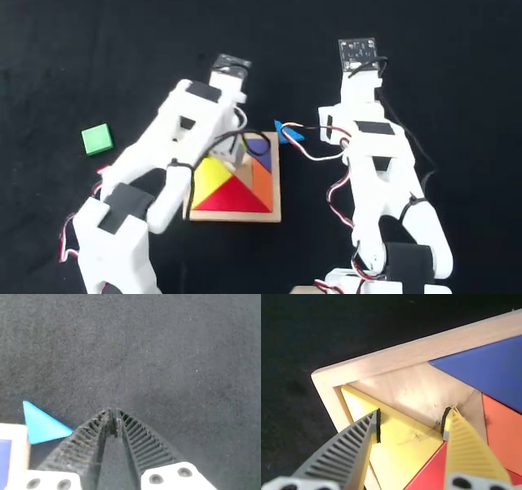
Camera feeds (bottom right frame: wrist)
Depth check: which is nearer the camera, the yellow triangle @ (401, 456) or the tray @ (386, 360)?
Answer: the tray
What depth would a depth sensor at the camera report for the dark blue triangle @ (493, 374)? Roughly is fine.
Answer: around 13cm
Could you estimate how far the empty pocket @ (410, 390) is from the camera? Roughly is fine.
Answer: around 14cm
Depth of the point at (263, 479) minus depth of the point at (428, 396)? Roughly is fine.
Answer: around 4cm
